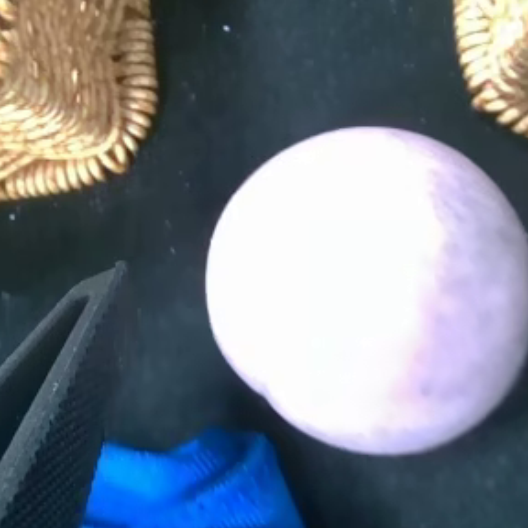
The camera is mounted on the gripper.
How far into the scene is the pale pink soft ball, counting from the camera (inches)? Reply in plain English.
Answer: From where the picture was taken, the pale pink soft ball is about 4.1 inches away.
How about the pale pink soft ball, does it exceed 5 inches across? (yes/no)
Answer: No
